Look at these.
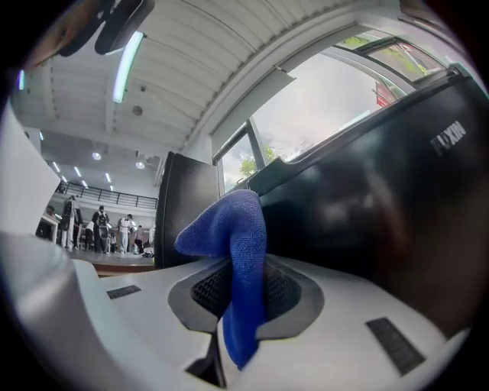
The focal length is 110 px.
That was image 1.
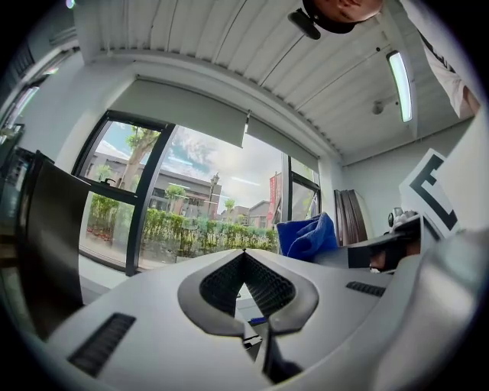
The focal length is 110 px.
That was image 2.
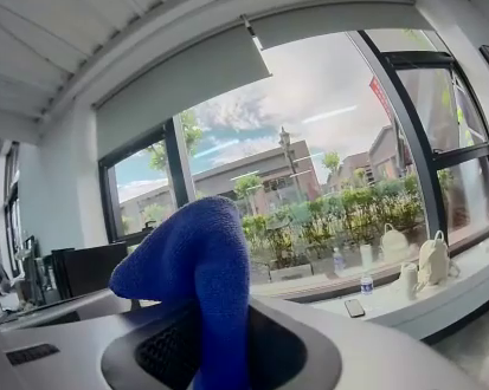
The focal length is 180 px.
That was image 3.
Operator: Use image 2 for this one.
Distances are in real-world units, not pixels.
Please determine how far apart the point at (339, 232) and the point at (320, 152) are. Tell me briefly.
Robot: roughly 1.66 m
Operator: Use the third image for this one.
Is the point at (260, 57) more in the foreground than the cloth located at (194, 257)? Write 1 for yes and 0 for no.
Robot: 0
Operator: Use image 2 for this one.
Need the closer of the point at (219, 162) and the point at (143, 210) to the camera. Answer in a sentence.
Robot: That's the point at (143, 210).
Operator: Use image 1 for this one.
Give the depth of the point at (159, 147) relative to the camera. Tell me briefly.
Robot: Somewhere near 2.40 m.
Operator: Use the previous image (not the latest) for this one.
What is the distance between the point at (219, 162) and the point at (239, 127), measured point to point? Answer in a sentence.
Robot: My estimate is 0.56 m.
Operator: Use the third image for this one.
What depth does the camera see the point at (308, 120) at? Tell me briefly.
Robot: Maybe 1.16 m.
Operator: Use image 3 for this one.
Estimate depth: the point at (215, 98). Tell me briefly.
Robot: Around 1.29 m.
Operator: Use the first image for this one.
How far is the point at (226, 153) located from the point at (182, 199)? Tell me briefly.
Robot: Around 1.41 m, point to point.
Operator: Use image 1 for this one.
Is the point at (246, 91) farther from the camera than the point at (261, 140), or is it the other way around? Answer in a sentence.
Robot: The point at (246, 91) is farther.
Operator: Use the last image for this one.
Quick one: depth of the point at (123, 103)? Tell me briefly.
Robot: Close to 1.41 m.
